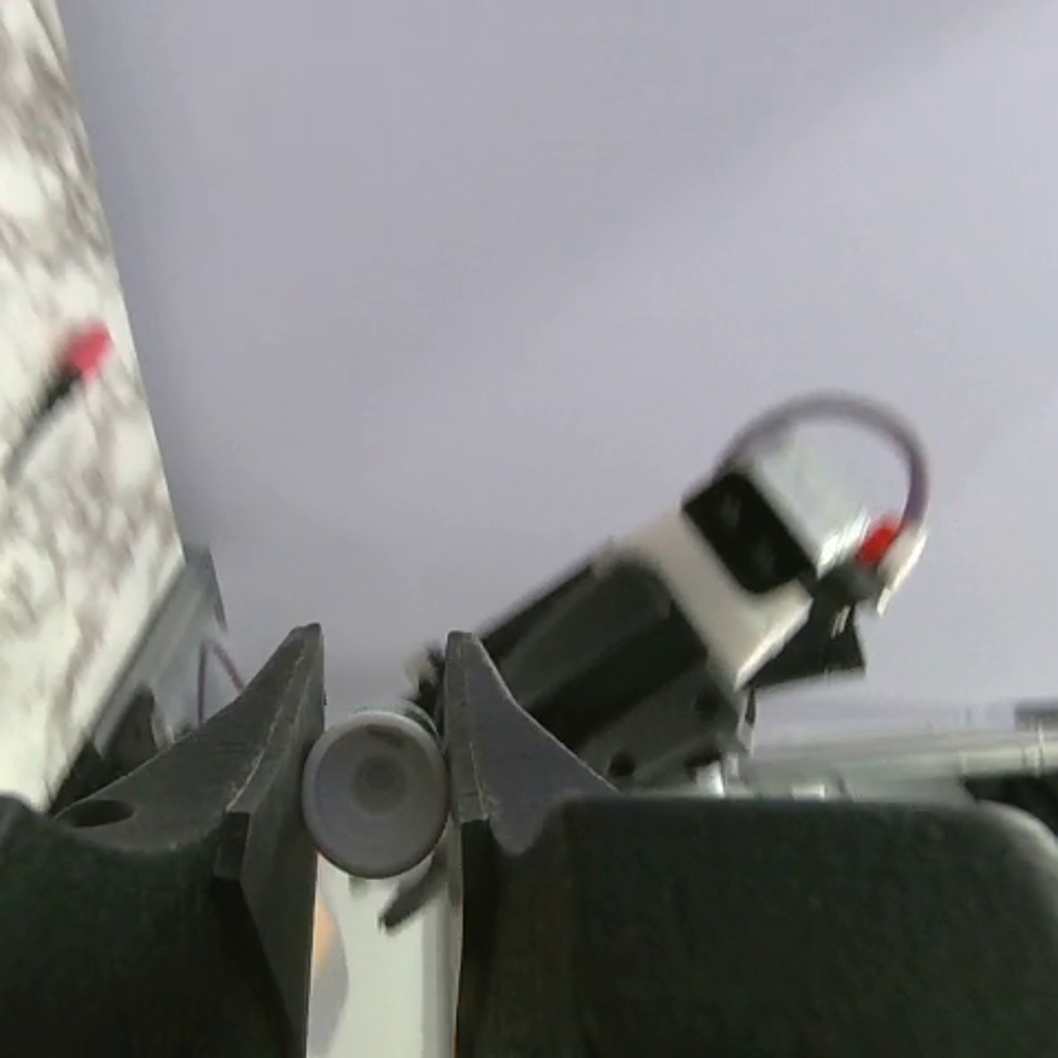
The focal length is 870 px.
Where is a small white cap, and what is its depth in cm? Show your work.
Position in the image: (378, 772)
Endpoints: (374, 710), (374, 878)
Apparent size = 878 - 710 = 168 px
Physical size ≈ 2.1 cm
Distance from the camera = focal length × physical size / apparent size = 870 × 2.1 / 168 = 10.9 cm
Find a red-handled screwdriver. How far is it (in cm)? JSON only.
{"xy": [82, 358], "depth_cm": 57.7}
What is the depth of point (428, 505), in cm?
81.8
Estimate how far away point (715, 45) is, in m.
0.643
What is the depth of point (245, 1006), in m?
0.081
